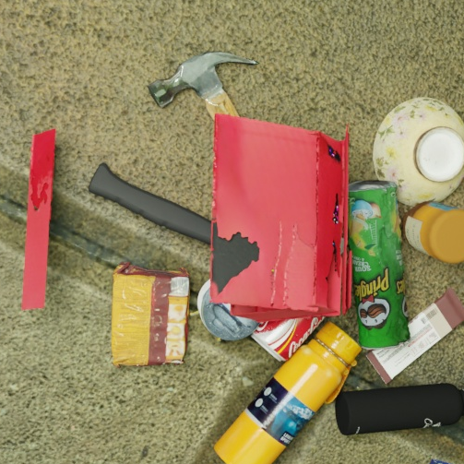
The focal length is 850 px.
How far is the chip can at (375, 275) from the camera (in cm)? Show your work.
Edge pixels: (369, 180), (383, 348)
Actual size across the line of sight ≈ 22.6 cm
Size in pixels = √((383 - 369)² + (348 - 180)²) = 169 px
Depth = focal length · actual size / size in pixels = 850 · 22.6 / 169 = 113.7 cm
